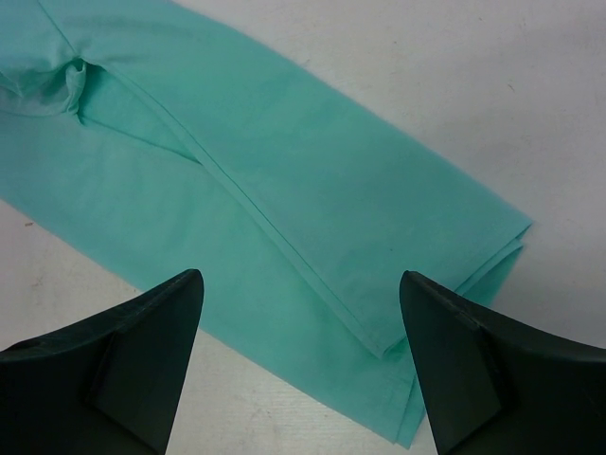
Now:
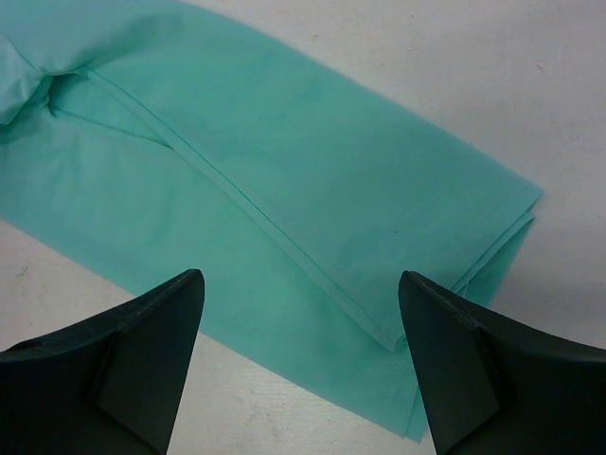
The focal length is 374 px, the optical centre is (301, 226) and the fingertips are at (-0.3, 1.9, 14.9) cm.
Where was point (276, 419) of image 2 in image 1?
[277, 416]
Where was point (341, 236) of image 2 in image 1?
[340, 250]
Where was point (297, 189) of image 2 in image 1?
[302, 202]
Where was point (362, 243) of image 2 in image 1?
[359, 258]
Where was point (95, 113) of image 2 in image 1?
[121, 123]
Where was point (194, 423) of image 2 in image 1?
[199, 422]
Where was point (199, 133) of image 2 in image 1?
[217, 143]
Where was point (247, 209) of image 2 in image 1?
[257, 219]
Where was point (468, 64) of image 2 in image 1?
[446, 85]
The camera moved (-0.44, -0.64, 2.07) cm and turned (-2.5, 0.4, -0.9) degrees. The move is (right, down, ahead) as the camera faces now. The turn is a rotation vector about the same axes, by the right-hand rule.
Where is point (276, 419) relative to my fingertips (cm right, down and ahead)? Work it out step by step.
In image 1: (277, 416)
Lens distortion: small
With the camera's turn undone = (277, 416) rotated by (2.5, -0.4, 0.9) degrees = (272, 396)
Parallax in y = 396 − 419 = -23 px
Pixels from centre = 396 − 226 = 170 px
Depth = (focal length × move down − pixels from centre × move ahead) ÷ parallax = (374 × (-0.64) − 170 × 2.07) ÷ (-23) = (-239.36 − 351.9) ÷ (-23) = -591.26 ÷ (-23) = 25.7 cm
Right of the camera = (x − centre x) × depth ÷ focal length = (276 − 301) × 25.7 ÷ 374 = -1.7 cm
Down from the camera = (y − centre y) × depth ÷ focal length = (419 − 226) × 25.7 ÷ 374 = 13.3 cm
Offset = (right, down, depth) − fingertips = (-1.7, 13.3, 25.7) − (-0.3, 1.9, 14.9) = (-1.4, 11.4, 10.8) cm
Would closing now pinch that exact spot? no
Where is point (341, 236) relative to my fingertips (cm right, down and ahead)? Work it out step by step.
In image 1: (340, 250)
Lens distortion: too large to triangulate
Depth by eye ≈ 25.3 cm
Right of the camera = (x − centre x) × depth ÷ focal length = (341 − 301) × 25.3 ÷ 374 = 2.7 cm
Down from the camera = (y − centre y) × depth ÷ focal length = (236 − 226) × 25.3 ÷ 374 = 0.7 cm
Offset = (right, down, depth) − fingertips = (2.7, 0.7, 25.3) − (-0.3, 1.9, 14.9) = (3.0, -1.2, 10.4) cm
Would closing now pinch that exact spot? no
